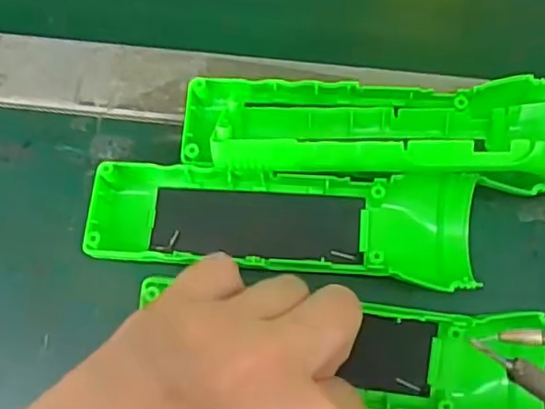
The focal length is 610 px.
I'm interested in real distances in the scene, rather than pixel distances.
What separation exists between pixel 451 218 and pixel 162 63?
0.158 m

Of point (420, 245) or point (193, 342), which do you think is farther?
point (420, 245)

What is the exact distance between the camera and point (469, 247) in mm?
266

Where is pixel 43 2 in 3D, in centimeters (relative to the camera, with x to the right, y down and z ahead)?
(-22.2, -19.6, 59.5)

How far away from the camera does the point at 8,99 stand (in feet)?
0.980

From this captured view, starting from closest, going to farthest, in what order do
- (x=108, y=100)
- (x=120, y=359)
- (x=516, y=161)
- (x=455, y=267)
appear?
(x=120, y=359), (x=516, y=161), (x=455, y=267), (x=108, y=100)

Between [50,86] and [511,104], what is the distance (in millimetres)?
217

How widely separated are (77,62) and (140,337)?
173mm

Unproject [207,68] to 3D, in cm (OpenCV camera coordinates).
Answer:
(-3.2, -6.7, 30.4)

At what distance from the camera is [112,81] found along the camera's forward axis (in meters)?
0.299

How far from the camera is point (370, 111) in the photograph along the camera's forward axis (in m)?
0.274

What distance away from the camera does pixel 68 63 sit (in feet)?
0.993

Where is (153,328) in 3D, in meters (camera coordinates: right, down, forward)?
(-0.036, 0.038, 0.185)

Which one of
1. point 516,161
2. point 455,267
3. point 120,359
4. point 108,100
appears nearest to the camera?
point 120,359

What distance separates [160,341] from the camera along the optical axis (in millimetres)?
180

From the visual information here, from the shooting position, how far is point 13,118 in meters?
0.294

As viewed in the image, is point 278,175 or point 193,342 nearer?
point 193,342

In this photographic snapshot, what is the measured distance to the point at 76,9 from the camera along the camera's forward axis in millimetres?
606

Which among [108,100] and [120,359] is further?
[108,100]

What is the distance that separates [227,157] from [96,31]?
42.3 cm

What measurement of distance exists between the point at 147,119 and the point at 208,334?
5.84 inches

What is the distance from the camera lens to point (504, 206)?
10.88 inches

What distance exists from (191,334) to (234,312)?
16 mm
